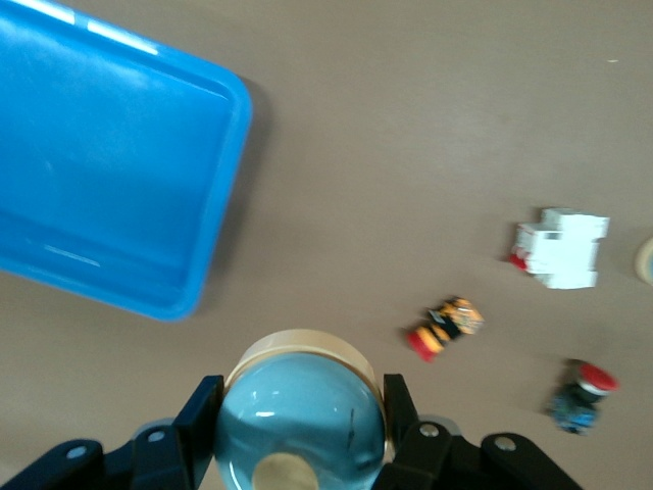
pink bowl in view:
No
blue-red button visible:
Yes
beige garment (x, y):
Not in view
